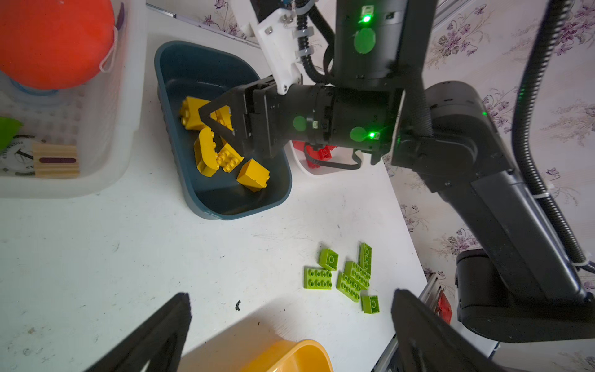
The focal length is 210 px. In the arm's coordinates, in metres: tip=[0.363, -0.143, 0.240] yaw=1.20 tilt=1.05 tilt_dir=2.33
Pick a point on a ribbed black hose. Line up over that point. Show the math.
Ribbed black hose: pixel (521, 152)
Going straight down, the gripper lands at: (184, 292)
Offset right in the picture ≈ 0.150 m
Offset up in the picture ≈ 0.089 m
Picture right, in the arm's axes = (cos(yaw), sin(yaw)) = (cos(1.20), sin(1.20)) = (0.362, 0.932)
Picture up, in the arm's axes = (-sin(yaw), cos(yaw)) = (-0.932, 0.362)
Move = offset right * picture right + offset up * picture up = 0.150 * (0.362, 0.932) + 0.089 * (-0.932, 0.362) = (-0.029, 0.172) m
Goal = tip + move = (0.363, -0.143) + (-0.029, 0.172) = (0.334, 0.029) m
Length of the move = sqrt((-0.029)^2 + 0.172^2) = 0.174 m
Already lined up (within 0.02 m)? 0.174 >= 0.02, so no
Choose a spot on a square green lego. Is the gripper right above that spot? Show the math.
Square green lego: pixel (317, 278)
Going straight down, the gripper lands at: (184, 292)
Offset right in the picture ≈ 0.224 m
Offset up in the picture ≈ 0.020 m
Picture right, in the arm's axes = (cos(yaw), sin(yaw)) = (cos(1.20), sin(1.20)) = (0.362, 0.932)
Picture up, in the arm's axes = (-sin(yaw), cos(yaw)) = (-0.932, 0.362)
Move = offset right * picture right + offset up * picture up = 0.224 * (0.362, 0.932) + 0.020 * (-0.932, 0.362) = (0.062, 0.216) m
Goal = tip + move = (0.363, -0.143) + (0.062, 0.216) = (0.425, 0.073) m
Length of the move = sqrt(0.062^2 + 0.216^2) = 0.225 m
Lined up (within 0.02 m)? 0.225 >= 0.02, so no
